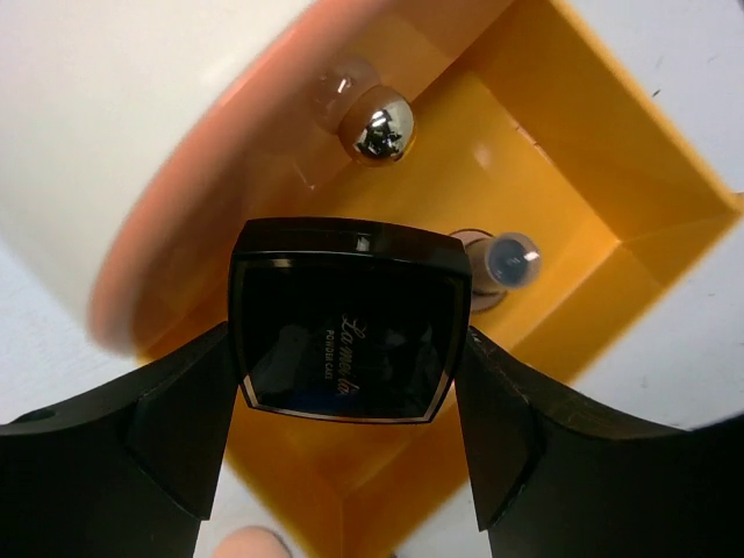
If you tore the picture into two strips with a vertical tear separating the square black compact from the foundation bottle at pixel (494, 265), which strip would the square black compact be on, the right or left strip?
left
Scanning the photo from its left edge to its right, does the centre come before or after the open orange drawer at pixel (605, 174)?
before
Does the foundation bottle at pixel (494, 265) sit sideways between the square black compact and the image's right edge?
yes
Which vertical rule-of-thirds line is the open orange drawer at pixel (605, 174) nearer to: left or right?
right
